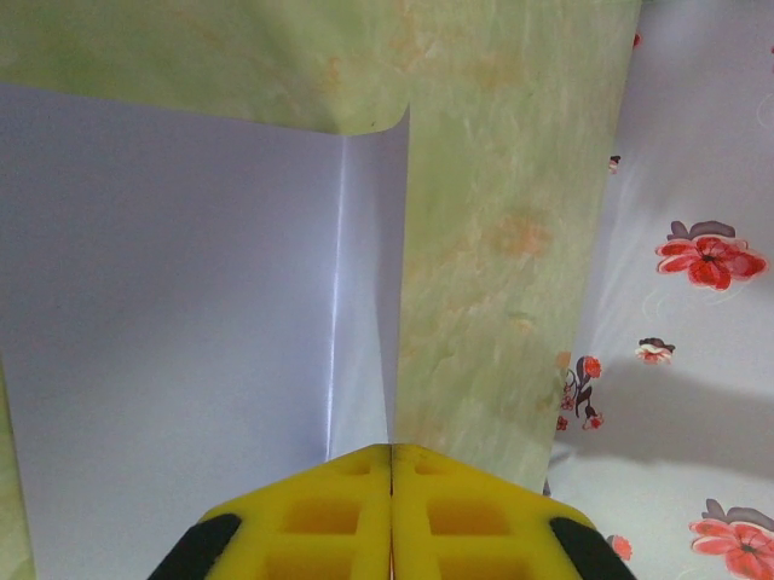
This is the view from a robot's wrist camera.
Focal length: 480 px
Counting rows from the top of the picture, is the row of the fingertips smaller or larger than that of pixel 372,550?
smaller
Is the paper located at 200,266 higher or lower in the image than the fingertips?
higher
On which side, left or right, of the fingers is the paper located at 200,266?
left
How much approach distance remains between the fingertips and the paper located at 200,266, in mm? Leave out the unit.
40
